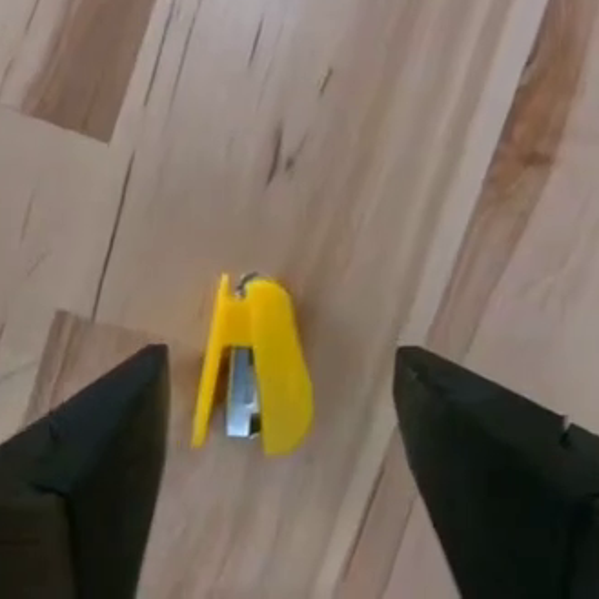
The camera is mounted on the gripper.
Along the tool axis, the yellow stapler sits beyond the tool tip by 2 cm.
